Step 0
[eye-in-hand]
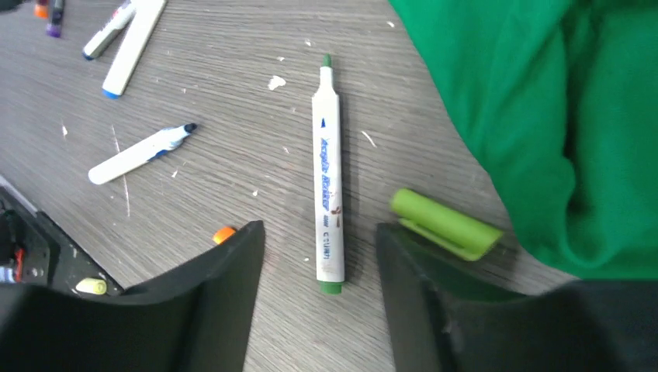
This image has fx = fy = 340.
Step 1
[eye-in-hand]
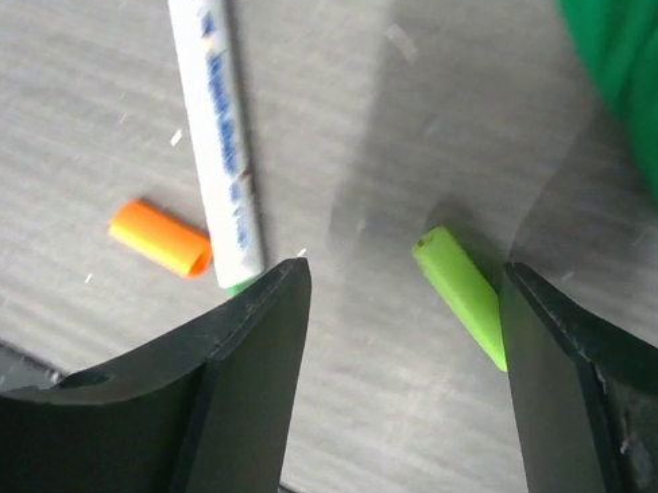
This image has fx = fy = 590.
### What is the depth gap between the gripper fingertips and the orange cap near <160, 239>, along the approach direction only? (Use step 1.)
2.4 centimeters

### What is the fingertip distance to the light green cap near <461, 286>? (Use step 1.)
1.6 centimeters

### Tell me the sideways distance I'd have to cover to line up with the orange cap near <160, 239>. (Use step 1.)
left 7.4 centimeters

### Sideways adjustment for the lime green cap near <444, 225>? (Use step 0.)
right 4.8 centimeters

